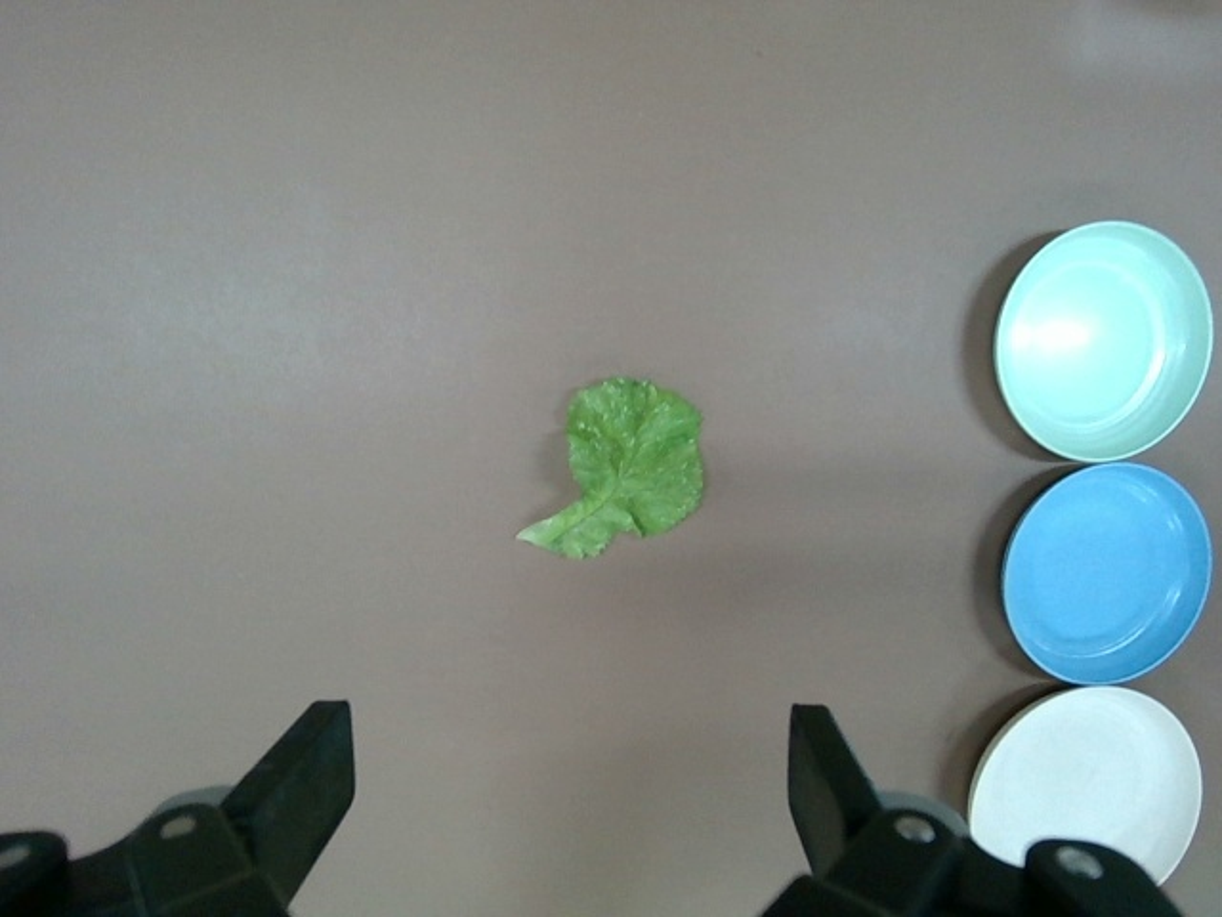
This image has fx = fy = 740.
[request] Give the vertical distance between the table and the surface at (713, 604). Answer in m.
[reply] 0.000 meters
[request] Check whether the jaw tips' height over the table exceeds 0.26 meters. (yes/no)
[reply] yes
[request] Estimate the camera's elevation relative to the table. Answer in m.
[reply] 0.590 meters
